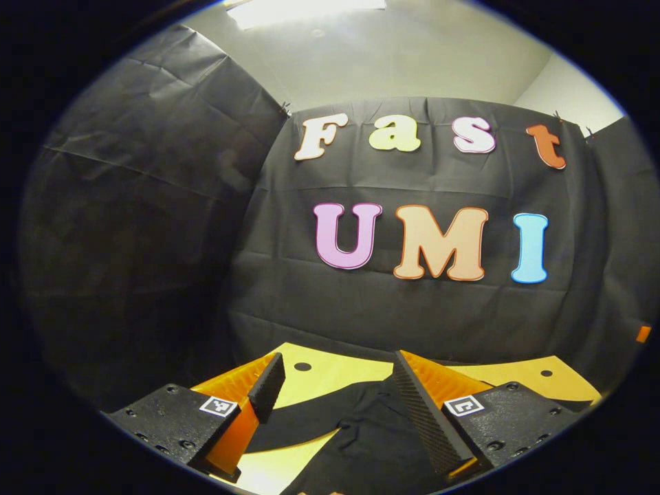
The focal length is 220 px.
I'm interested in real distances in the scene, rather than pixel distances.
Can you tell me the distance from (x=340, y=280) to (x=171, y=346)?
2.441 ft

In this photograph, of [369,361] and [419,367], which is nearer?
[419,367]

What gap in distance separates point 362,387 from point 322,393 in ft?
0.339

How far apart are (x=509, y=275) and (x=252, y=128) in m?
1.314

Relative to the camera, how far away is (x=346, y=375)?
0.515 m

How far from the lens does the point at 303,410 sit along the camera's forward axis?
0.338 meters

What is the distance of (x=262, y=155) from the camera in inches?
41.01

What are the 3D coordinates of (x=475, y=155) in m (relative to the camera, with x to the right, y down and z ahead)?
(0.545, -0.401, 0.620)

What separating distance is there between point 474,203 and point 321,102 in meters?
1.102

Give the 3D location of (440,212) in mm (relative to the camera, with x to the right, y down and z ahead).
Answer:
(381, -139, 678)

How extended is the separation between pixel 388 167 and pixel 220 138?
72.0 centimetres

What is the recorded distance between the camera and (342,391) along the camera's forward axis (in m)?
0.418

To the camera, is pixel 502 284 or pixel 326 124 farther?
pixel 326 124

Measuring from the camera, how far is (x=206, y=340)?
780 millimetres

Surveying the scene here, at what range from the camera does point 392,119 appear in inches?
31.58

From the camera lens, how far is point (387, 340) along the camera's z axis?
0.723 metres

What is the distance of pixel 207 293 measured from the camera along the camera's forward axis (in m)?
0.811

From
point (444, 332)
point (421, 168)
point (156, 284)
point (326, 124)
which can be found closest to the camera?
point (156, 284)

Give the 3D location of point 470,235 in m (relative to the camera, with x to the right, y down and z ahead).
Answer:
(0.468, -0.047, 0.618)

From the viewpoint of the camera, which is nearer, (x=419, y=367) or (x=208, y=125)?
(x=419, y=367)

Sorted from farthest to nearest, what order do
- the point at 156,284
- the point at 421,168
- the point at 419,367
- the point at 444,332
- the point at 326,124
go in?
the point at 326,124, the point at 421,168, the point at 444,332, the point at 156,284, the point at 419,367

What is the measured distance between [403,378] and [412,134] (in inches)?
37.59

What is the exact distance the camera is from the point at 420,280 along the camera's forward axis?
2.277ft
